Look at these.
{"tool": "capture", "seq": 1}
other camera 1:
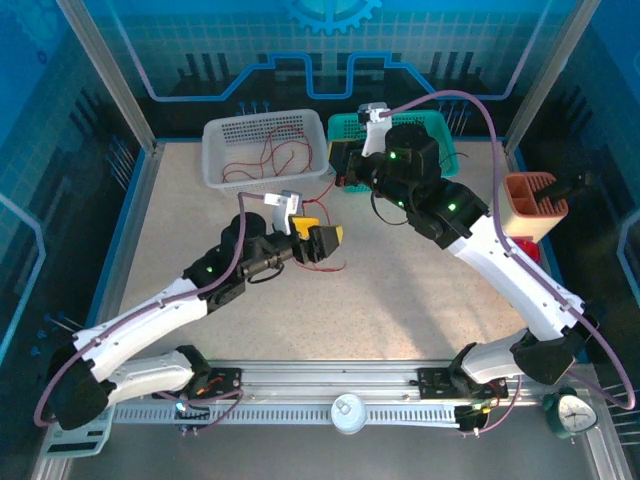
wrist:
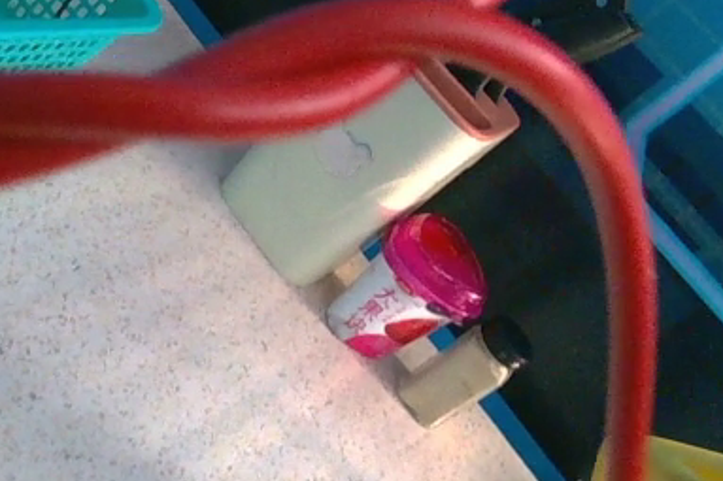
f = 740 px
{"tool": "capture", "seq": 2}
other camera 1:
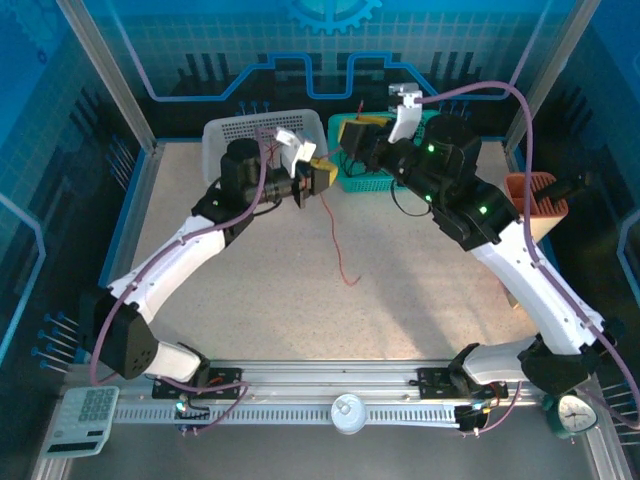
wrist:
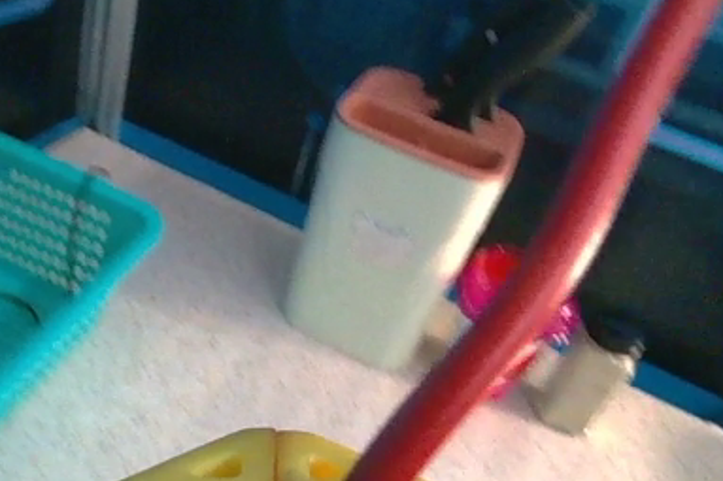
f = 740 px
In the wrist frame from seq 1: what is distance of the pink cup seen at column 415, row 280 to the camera About 21.5 in
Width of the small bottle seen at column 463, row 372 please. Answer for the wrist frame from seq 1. About 1.8 in
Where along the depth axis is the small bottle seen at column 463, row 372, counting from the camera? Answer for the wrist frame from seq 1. About 22.5 in
